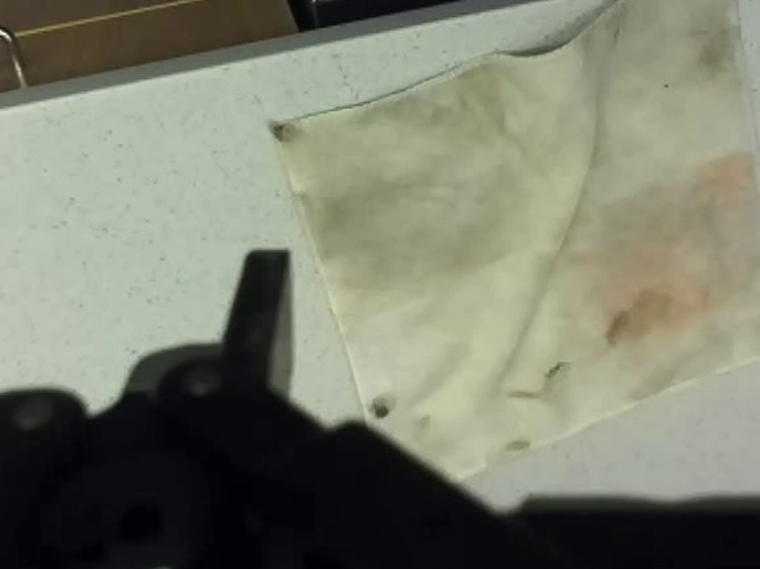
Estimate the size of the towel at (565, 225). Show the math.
Physical size ≈ 27.4 cm
Endpoints: (334, 314), (754, 153)
Size in the image = √((754 - 334)² + (314 - 153)²) = 450 px
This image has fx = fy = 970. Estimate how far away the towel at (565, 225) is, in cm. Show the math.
Depth = focal length × physical size / size in the image = 970 × 27.4 / 450 = 59.1 cm
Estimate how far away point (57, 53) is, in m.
0.63
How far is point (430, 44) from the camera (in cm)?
53.3
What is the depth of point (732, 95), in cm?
57.1
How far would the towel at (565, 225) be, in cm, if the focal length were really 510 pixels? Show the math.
Depth = focal length × physical size / size in the image = 510 × 27.4 / 450 = 31.1 cm
